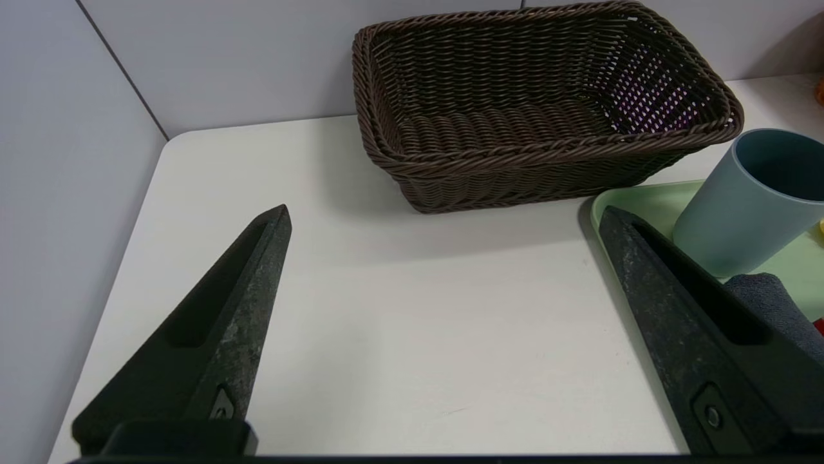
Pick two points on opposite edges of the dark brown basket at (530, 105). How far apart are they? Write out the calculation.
True size ≈ 29.7 cm
Opposite edges: (358, 121), (725, 85)
Size in pixels = √((725 − 358)² + (121 − 85)²) = 369 px
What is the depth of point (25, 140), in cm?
29.7
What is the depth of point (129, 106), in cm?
42.1
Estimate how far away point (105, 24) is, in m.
0.380
